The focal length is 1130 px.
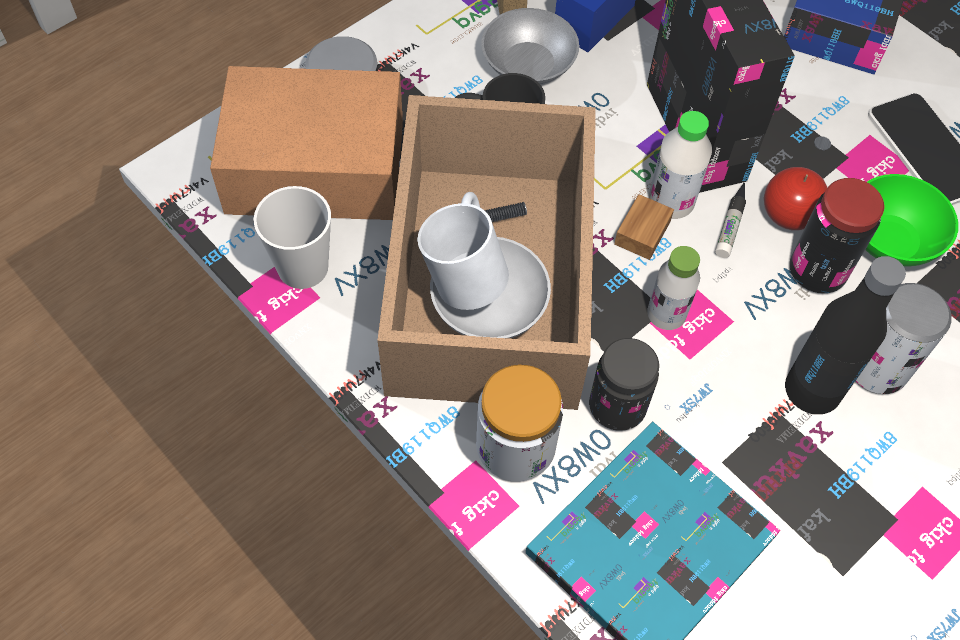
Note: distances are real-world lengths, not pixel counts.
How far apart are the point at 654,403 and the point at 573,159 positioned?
0.294 meters

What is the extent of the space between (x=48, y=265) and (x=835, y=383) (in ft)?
5.373

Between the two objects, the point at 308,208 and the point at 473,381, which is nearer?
the point at 473,381

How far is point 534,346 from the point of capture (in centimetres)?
105.9

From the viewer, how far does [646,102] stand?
136.4 centimetres

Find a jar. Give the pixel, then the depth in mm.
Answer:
(518, 422), 1032 mm

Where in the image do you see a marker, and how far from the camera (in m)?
(731, 224), 1.258 m

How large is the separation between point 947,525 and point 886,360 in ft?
0.562

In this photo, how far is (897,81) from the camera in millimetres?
1390

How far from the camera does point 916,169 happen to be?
1.313m

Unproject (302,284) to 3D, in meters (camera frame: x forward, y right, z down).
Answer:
(1.214, -0.191, -0.038)

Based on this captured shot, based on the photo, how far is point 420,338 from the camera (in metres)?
1.060

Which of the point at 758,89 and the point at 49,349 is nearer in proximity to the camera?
the point at 758,89

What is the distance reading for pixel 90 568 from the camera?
191.5 centimetres

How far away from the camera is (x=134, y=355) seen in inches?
83.35

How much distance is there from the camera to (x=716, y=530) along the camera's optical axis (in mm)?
1076

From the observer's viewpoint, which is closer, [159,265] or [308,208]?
[308,208]

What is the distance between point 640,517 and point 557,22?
637 millimetres

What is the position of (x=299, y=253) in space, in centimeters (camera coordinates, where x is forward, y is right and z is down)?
(114.5, -18.3, -6.8)
